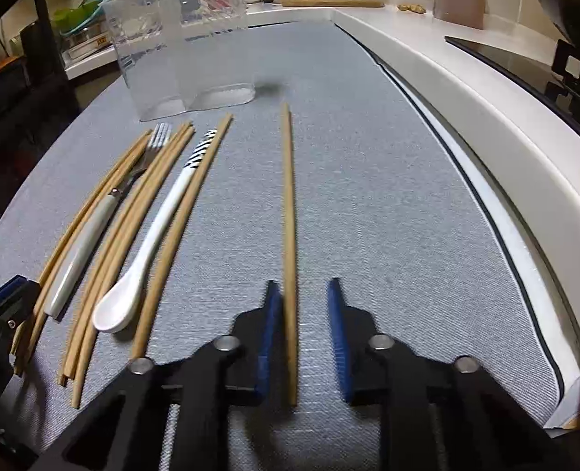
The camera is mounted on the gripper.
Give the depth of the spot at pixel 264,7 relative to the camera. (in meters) ~0.665 m
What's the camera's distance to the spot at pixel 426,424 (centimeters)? ~4.9 cm
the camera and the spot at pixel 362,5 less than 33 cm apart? no
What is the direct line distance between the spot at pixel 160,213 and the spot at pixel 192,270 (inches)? ~2.0 in
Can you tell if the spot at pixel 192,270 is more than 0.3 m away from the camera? no
